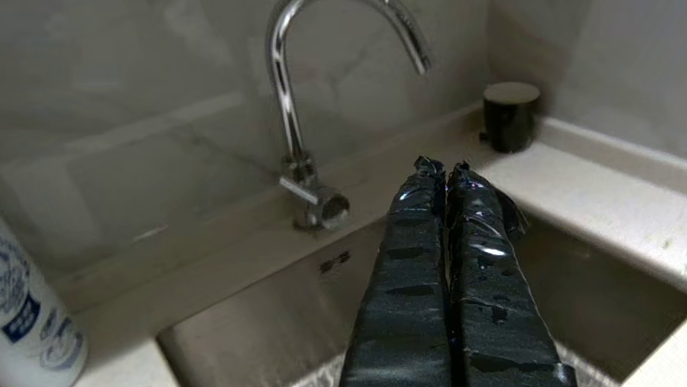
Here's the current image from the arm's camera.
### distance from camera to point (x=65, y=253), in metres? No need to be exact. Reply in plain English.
Its depth is about 0.63 m.

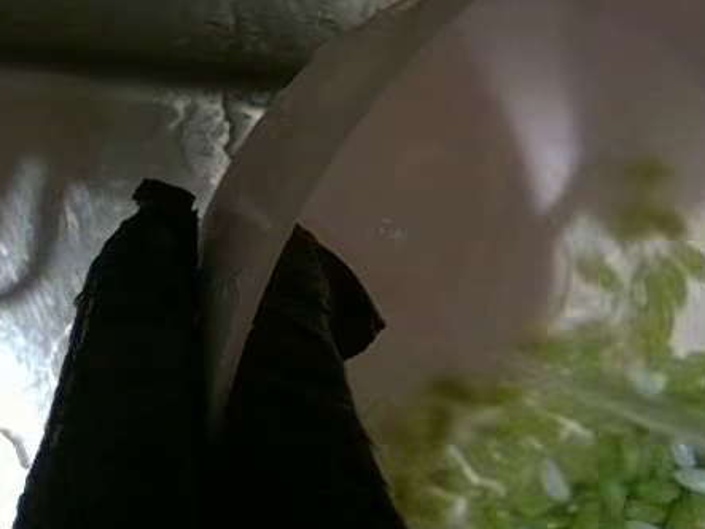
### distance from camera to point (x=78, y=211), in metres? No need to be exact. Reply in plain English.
Its depth is about 0.41 m.

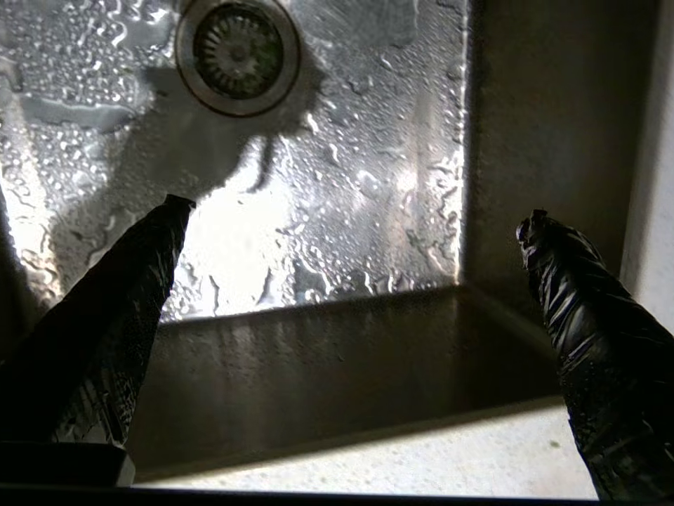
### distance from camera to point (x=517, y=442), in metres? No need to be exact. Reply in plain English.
Its depth is about 0.36 m.

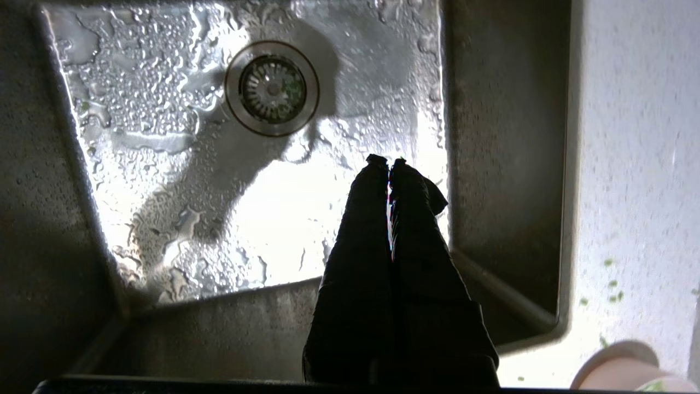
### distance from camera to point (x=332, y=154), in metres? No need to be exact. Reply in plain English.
Its depth is about 0.49 m.

